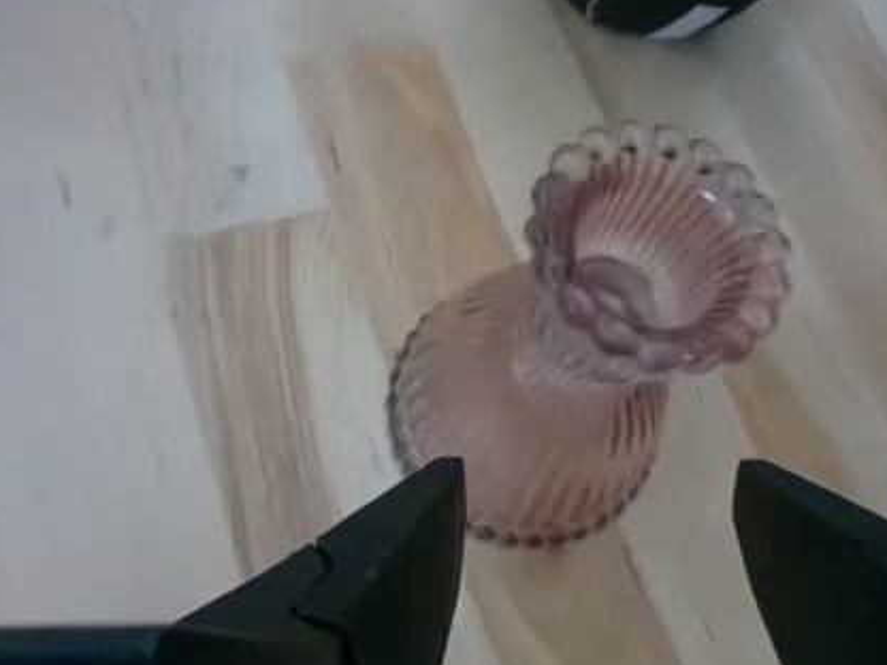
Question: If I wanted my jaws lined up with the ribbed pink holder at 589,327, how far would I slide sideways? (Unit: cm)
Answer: left by 0.3

